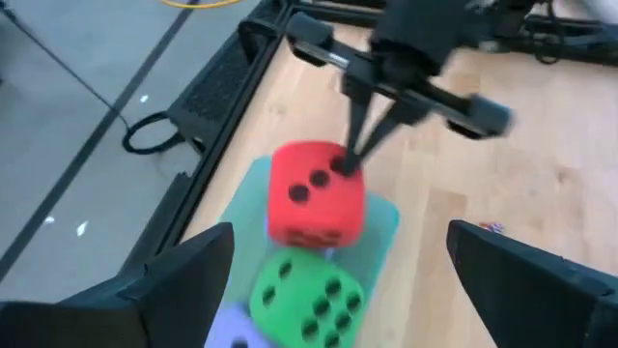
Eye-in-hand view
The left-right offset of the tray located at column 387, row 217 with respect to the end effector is 3.2 in to the right.
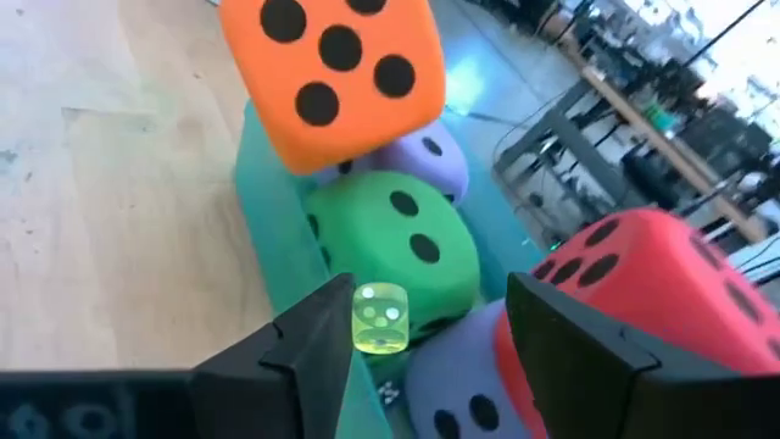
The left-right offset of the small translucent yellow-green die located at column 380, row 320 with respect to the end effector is 0.5 in to the left.
